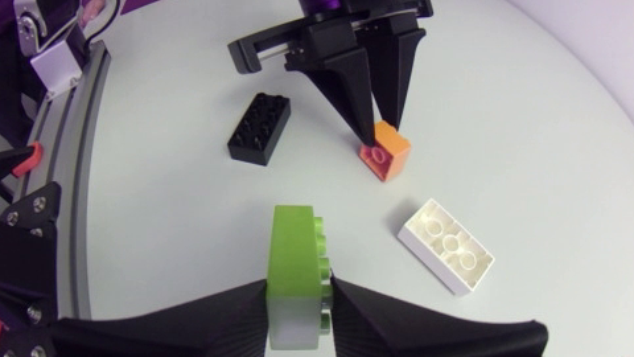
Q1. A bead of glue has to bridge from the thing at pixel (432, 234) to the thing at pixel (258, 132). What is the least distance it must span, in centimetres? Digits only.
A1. 10.8

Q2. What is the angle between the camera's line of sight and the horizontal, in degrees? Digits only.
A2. 56

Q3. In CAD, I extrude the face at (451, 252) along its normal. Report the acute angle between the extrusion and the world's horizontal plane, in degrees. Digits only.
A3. 88

